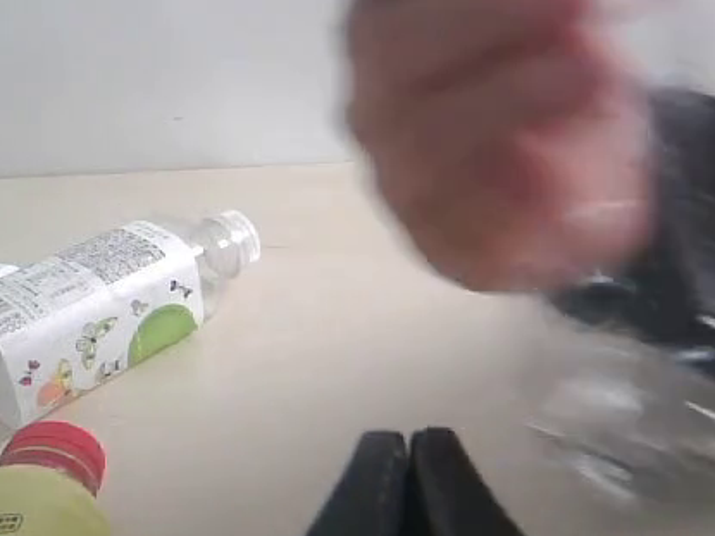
Prompt: In this picture, how far from the camera is the surface at (278, 269)?
Response: 0.555 metres

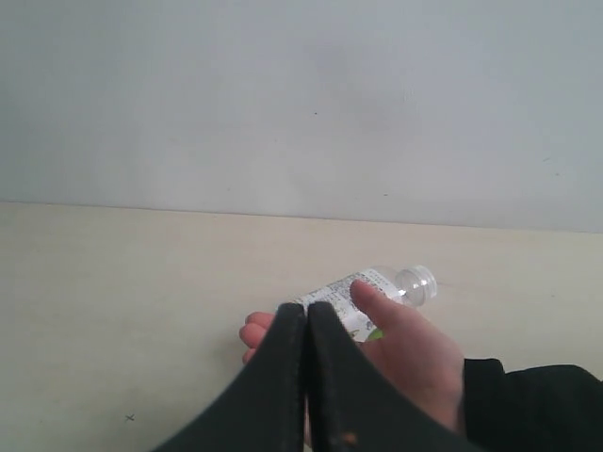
Prompt: In this picture, how far from the camera is the surface at (73, 132)?
Response: 0.777 metres

